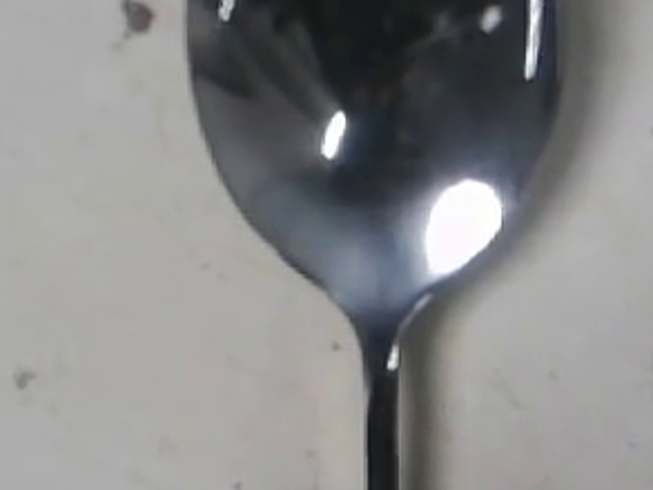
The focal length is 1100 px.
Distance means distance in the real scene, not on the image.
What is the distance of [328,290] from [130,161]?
0.088 feet

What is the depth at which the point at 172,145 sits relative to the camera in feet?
0.408

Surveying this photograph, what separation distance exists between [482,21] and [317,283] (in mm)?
33

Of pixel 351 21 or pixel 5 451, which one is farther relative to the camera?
pixel 5 451

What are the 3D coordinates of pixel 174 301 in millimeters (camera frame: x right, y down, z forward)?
(-18, 7, 128)

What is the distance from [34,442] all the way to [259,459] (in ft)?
0.089

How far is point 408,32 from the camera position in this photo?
0.110m

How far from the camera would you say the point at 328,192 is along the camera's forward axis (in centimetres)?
11.5

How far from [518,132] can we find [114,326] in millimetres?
51

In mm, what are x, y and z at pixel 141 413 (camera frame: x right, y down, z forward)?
(-22, 20, 130)

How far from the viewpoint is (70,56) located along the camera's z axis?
0.123 meters

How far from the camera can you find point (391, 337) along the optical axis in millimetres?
123

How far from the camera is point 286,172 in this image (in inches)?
4.55

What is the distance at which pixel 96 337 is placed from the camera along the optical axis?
0.423 feet

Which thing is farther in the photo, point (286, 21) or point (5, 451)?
point (5, 451)

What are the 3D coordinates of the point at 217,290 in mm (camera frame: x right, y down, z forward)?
(-13, 5, 127)

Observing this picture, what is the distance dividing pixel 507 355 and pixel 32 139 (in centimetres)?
5.9

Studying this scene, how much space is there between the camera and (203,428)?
0.427 ft

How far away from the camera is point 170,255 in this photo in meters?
0.127

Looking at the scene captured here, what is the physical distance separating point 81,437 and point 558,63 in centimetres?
7.0
